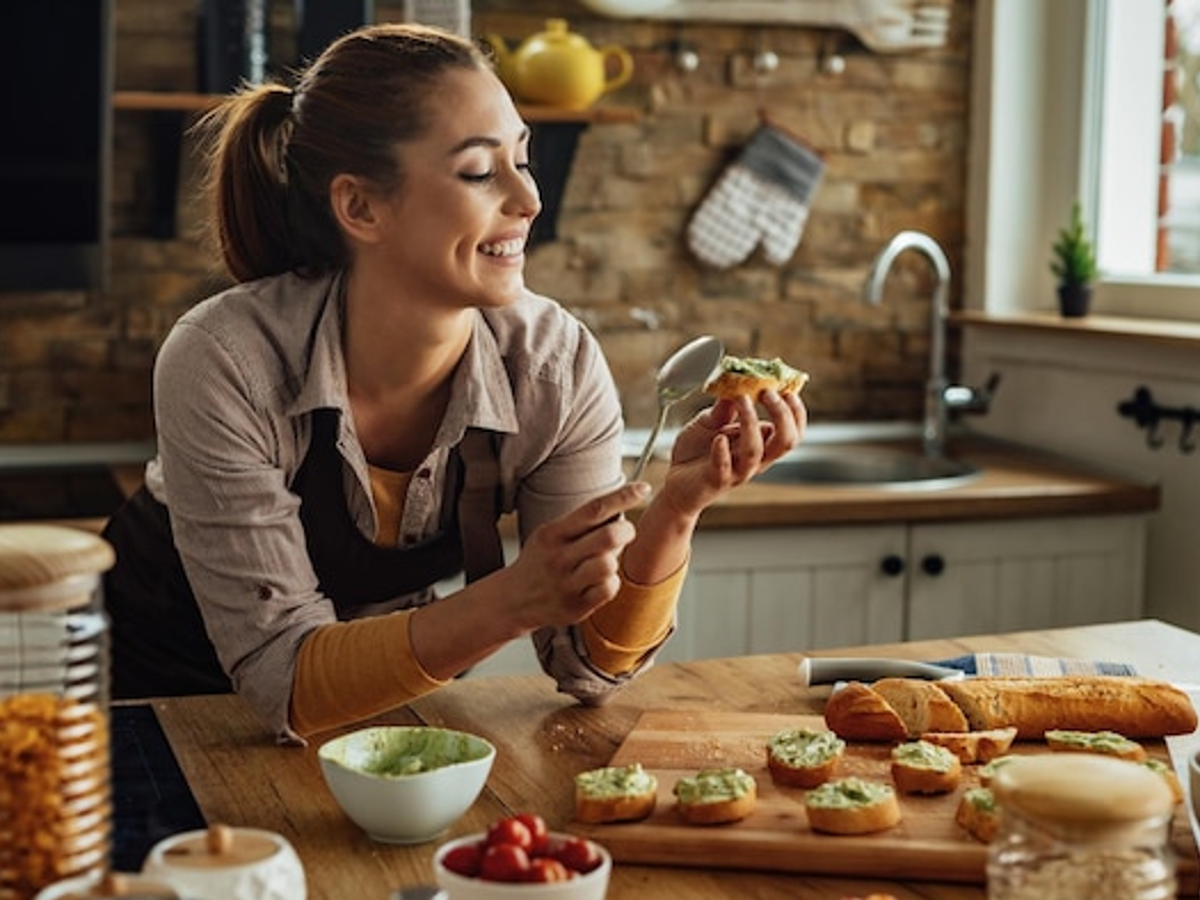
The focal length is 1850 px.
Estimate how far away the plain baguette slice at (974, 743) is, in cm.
169.1
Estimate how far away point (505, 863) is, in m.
1.305
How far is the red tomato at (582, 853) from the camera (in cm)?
133.3
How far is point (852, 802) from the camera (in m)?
1.510
